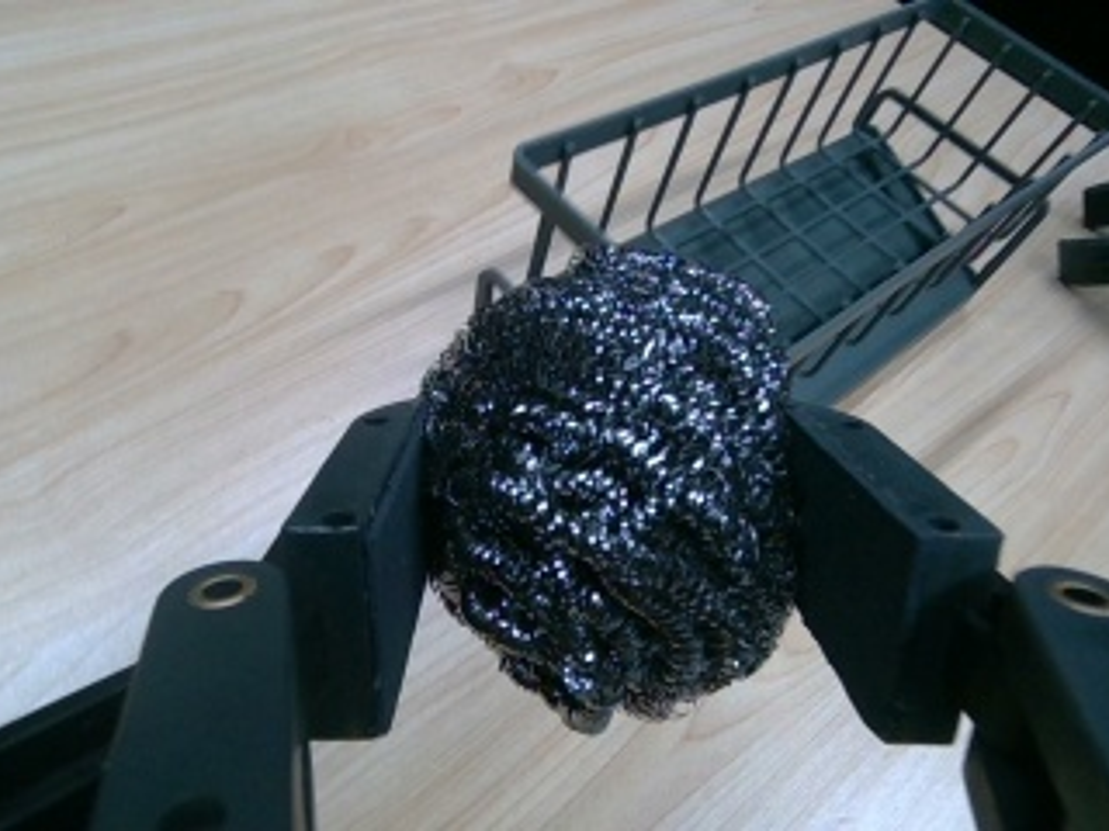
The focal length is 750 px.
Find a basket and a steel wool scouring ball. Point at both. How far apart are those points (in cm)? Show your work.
Basket: at (843, 171), depth ~ 32.5 cm
Steel wool scouring ball: at (615, 562), depth ~ 8.3 cm
Difference in the image plane ~ 17.7 cm
Depth difference = 32.5 - 8.3 = 24.2 cm
Total distance = sqrt(difference in the image plane**2 + depth difference**2) = sqrt(17.7**2 + 24.2**2) = 30.0 cm
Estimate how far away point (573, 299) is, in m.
0.097
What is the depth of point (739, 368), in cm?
9.4
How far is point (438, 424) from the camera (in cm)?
9.8
